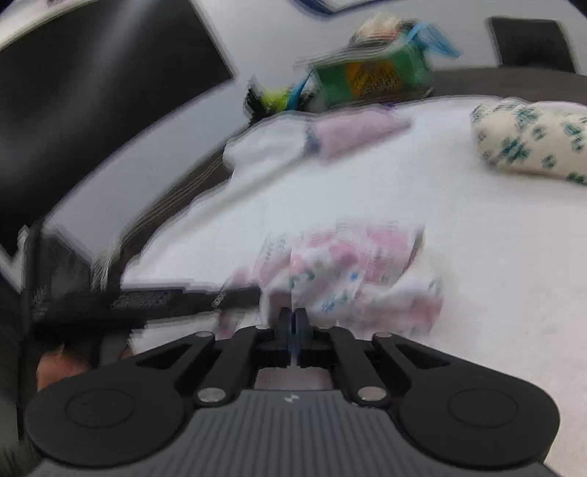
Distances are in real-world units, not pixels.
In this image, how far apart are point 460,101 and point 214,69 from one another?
232.7 centimetres

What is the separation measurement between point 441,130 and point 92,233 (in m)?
1.937

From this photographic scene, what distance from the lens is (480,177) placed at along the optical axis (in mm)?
229

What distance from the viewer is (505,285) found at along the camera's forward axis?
0.145 m

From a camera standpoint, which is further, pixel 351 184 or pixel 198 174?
pixel 198 174

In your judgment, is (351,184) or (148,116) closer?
(351,184)

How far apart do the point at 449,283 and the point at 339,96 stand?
57.9 centimetres

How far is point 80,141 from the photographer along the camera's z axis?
4.232ft

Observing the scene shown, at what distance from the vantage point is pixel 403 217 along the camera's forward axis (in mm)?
237

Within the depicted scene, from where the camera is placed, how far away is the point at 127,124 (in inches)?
60.58

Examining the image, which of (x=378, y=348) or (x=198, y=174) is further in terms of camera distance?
(x=198, y=174)

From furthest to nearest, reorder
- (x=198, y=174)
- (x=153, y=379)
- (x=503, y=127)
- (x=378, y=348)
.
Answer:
(x=198, y=174)
(x=503, y=127)
(x=378, y=348)
(x=153, y=379)

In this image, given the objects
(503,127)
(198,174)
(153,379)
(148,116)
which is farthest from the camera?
(148,116)

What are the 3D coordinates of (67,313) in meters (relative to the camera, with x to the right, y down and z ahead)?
(-0.137, 0.038, 0.119)

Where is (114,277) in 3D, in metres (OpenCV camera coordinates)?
(-0.329, 0.050, 0.422)

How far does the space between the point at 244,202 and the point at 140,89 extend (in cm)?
193.2

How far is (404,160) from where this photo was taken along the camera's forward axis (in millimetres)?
310

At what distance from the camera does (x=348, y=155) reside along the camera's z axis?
0.378 meters

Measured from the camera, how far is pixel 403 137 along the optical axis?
35.8 cm

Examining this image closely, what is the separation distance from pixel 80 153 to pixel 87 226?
0.500 metres

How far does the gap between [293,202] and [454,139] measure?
23.6 centimetres

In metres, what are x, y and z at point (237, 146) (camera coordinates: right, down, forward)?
(-0.103, -0.189, 0.468)

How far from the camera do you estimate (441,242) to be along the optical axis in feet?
0.650
